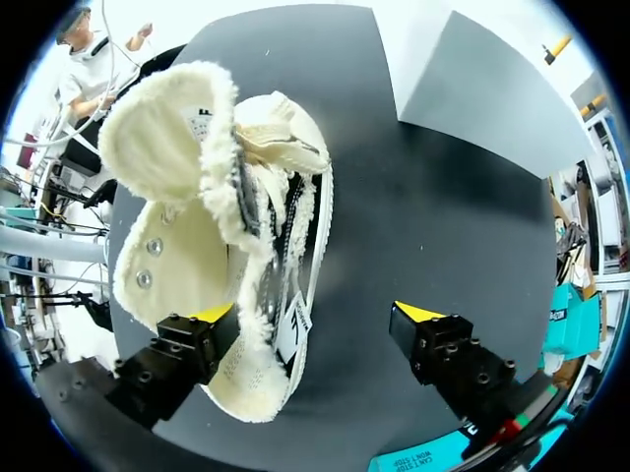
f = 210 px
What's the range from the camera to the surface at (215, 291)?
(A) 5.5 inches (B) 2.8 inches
A
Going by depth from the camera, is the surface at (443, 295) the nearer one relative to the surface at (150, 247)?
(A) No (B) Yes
A
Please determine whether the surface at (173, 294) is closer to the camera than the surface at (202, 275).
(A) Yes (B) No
A
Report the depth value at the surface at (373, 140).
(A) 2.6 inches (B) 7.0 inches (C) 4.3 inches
B
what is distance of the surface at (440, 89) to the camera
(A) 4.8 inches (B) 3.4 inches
A
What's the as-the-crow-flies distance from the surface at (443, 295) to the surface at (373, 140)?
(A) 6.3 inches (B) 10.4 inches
A
